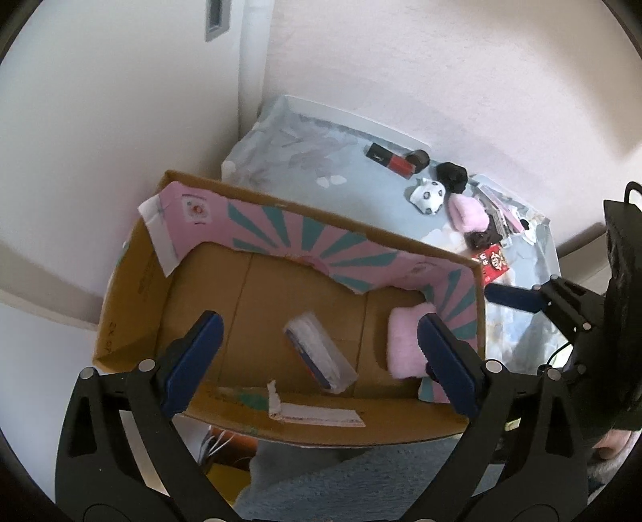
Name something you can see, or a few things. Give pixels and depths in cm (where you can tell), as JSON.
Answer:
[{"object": "pink-and-teal patterned liner", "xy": [305, 237]}, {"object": "open cardboard box", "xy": [133, 297], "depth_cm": 17.7}, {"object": "clear plastic case", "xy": [321, 353]}]

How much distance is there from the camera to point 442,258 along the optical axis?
0.21 meters

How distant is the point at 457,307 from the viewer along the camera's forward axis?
0.746ft

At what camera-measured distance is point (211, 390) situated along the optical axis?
19.0cm

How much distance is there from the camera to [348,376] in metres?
0.23

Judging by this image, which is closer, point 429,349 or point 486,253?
point 429,349

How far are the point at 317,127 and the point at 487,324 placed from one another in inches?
15.27

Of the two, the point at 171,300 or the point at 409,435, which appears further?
the point at 171,300

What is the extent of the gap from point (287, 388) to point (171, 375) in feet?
0.59

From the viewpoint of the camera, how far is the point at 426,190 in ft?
1.11

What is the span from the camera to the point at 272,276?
0.27 metres

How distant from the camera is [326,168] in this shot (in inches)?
13.63

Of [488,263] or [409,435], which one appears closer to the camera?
[409,435]

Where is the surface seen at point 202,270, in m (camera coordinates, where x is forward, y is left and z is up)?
(0.258, 0.132, -0.004)

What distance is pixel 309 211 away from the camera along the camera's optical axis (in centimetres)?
19.1

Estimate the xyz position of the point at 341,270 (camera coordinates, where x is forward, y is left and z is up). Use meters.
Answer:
(0.249, -0.023, -0.003)

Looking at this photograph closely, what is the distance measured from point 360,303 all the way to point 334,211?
0.13 m

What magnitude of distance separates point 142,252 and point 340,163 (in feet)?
0.97
